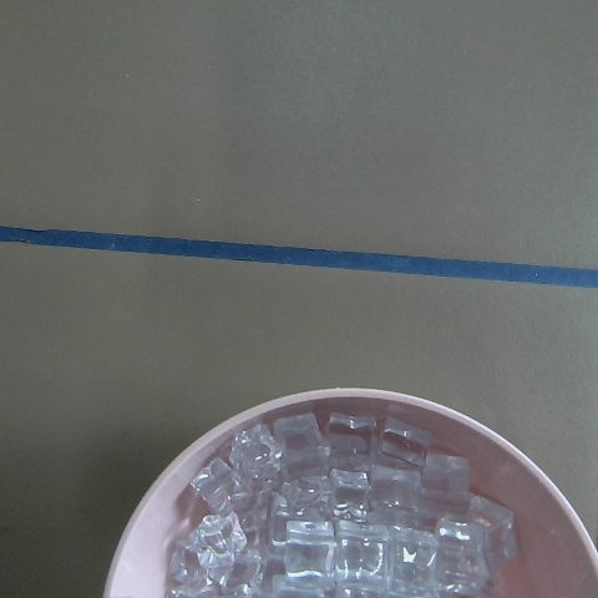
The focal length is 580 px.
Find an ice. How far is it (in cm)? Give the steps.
Position in the image: (349, 485)
Edge pixels: (349, 471), (349, 518)
Span in the image = 518 - 471 = 47 px
Actual span ≈ 2.2 cm
Depth = focal length · actual span / span in the image = 580 · 2.2 / 47 = 27.1 cm
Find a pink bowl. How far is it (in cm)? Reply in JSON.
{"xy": [556, 563], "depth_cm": 24.5}
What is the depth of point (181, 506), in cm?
27.7
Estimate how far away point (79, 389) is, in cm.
33.8
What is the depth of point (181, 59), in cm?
34.6
